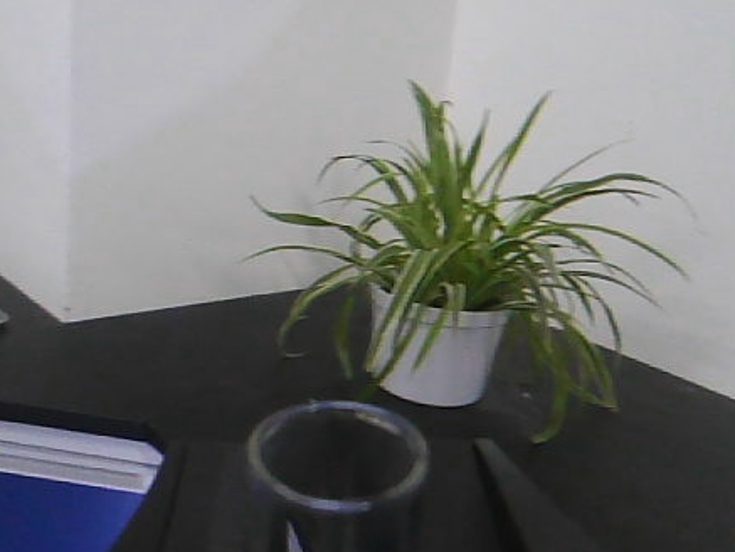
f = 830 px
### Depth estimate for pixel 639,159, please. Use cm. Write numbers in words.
One hundred twenty-two centimetres.

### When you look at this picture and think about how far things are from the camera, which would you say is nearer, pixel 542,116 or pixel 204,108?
Pixel 204,108.

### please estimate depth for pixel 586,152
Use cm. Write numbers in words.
One hundred twenty-eight centimetres.

